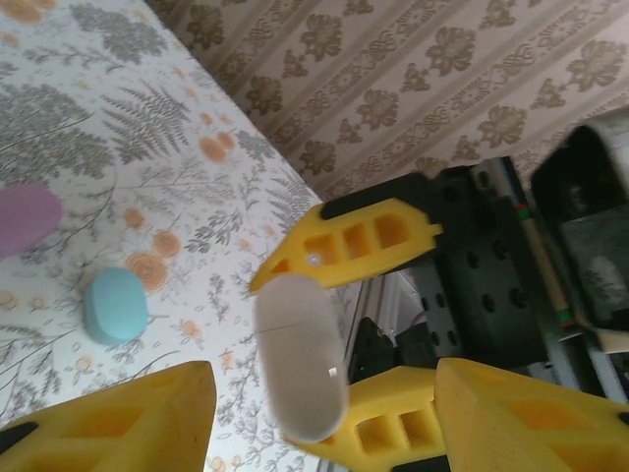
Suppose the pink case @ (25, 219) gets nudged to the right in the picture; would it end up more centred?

yes

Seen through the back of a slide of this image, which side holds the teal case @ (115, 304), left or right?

right

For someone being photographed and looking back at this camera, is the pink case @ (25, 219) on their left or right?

right

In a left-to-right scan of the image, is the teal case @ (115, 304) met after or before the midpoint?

before

